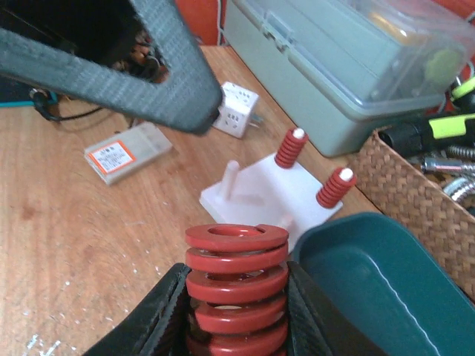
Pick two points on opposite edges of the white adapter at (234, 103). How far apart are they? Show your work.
Physical size ≈ 7.2 cm
Opposite edges: (224, 132), (241, 87)
Size in the image = √((241 - 224)² + (132 - 87)²) = 48 px
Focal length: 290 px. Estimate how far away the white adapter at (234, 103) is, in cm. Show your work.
Depth = focal length × physical size / size in the image = 290 × 7.2 / 48 = 43.5 cm
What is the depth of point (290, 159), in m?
0.397
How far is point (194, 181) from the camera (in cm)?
37.5
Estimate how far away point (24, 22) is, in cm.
10.1
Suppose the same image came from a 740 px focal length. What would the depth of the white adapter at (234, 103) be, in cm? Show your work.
Depth = focal length × physical size / size in the image = 740 × 7.2 / 48 = 111.0 cm
